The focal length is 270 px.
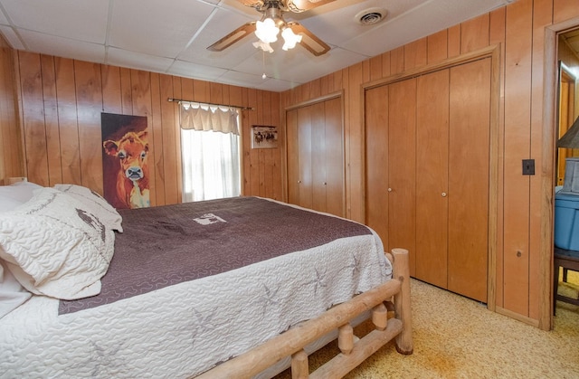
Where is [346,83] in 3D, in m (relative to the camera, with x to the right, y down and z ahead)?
(0.71, -1.31, 3.31)

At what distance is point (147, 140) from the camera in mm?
3311

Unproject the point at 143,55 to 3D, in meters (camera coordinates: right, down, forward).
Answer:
(-1.52, -1.40, 2.79)

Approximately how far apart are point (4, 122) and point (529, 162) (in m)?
4.12

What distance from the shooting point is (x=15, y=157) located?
2482mm

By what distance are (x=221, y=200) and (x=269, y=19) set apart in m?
1.93

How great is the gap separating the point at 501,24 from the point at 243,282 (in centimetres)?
261

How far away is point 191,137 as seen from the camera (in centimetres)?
364

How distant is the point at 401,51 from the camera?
2.71 m

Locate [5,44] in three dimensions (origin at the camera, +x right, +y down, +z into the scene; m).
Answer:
(-2.53, -1.29, 2.38)

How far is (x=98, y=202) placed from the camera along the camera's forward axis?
1962 mm

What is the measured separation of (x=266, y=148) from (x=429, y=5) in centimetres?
283

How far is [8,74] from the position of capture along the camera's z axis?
2.41 meters

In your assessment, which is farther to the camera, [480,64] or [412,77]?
[412,77]

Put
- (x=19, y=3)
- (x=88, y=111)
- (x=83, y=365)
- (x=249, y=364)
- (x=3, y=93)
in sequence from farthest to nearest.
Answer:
(x=88, y=111) > (x=3, y=93) > (x=19, y=3) > (x=249, y=364) > (x=83, y=365)

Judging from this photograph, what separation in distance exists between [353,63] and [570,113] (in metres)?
2.49

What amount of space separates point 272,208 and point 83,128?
7.73 feet

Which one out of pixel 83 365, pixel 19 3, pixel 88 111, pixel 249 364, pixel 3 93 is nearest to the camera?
pixel 83 365

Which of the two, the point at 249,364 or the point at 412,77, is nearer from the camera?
the point at 249,364

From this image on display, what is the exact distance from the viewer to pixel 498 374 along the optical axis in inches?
59.3

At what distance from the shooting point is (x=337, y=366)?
4.34 ft

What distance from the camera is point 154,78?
3.33 m

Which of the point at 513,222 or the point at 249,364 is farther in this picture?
the point at 513,222
